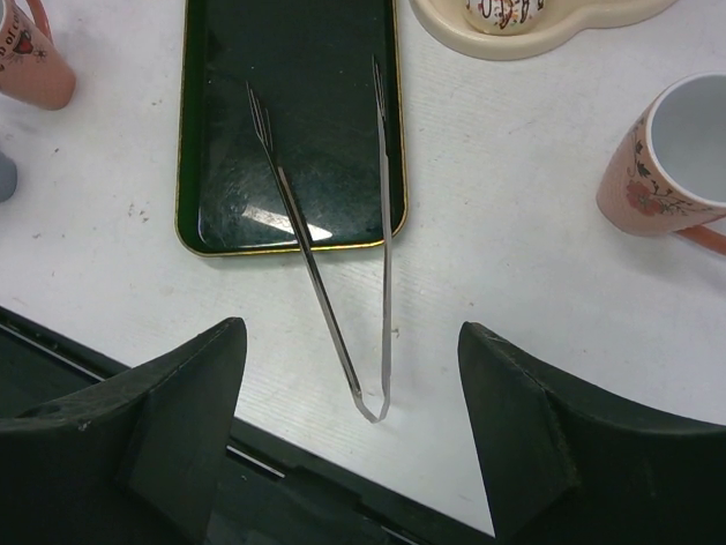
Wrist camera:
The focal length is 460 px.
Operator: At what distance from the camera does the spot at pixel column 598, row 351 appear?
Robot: I'd estimate 0.328 m.
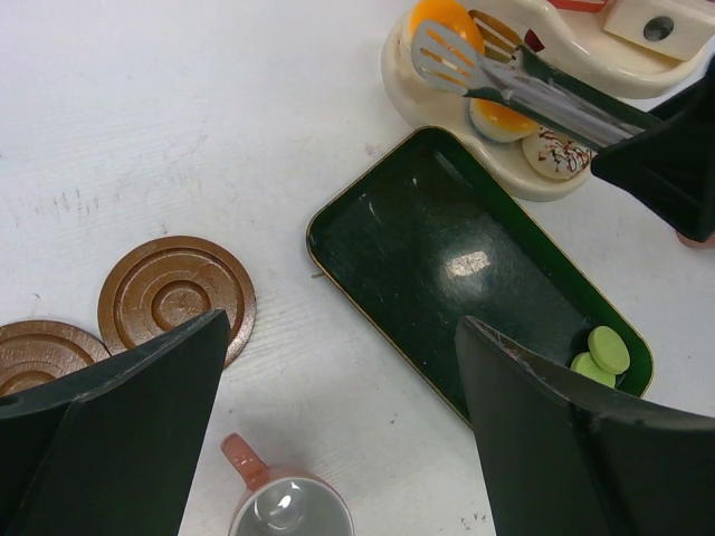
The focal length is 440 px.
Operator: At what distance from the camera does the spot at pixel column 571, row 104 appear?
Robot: I'd estimate 0.264 m.
